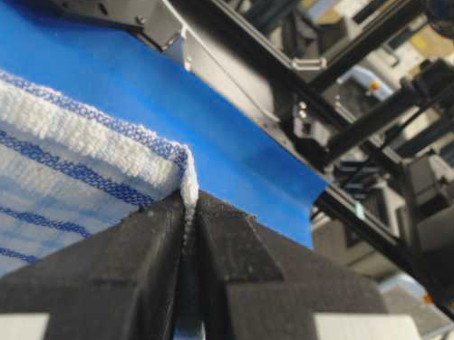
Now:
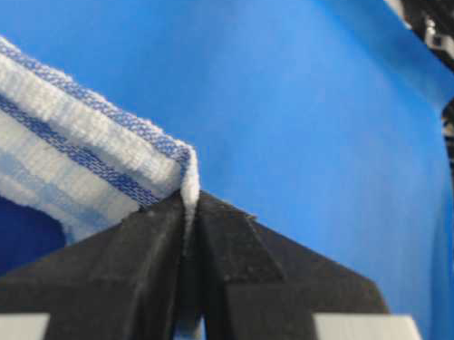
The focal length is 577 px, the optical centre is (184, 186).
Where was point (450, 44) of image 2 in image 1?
[319, 131]
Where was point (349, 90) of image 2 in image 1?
hidden
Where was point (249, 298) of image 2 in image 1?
on the gripper
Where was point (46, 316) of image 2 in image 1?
on the gripper
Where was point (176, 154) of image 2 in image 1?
moved
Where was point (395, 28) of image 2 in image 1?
[257, 138]
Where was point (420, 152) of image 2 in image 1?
hidden
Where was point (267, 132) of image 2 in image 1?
hidden
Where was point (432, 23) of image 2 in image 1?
[303, 106]
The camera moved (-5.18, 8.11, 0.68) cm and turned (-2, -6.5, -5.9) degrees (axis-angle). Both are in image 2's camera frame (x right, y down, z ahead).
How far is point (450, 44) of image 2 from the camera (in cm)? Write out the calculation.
In image 1: (319, 131)
Lens distortion: small
Without the rotation = (319, 131) rotated by (2, 6.5, 5.9) degrees = (397, 127)
Shift in y = 127 - 44 = 83 px
Pixels from centre = 127 - 186 = -59 px
Depth = (focal length * move down - pixels from centre * move ahead) / shift = (577 * 8.11 - (-59) * 0.68) / 83 = (4679.47 - (-40.12)) / 83 = 4719.59 / 83 = 56.9 cm
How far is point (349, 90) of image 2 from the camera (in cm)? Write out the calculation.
In image 1: hidden, so can't triangulate
Estimated depth ≈ 40.7 cm
